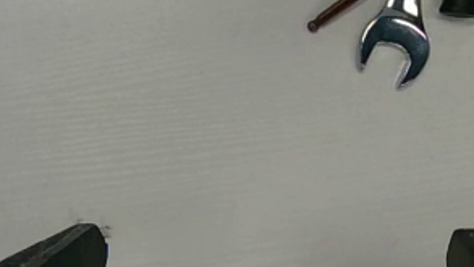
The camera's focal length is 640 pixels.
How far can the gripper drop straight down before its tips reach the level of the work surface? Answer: 15.6 cm
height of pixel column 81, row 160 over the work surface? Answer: 0.0 cm
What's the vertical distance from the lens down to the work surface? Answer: 30.0 cm
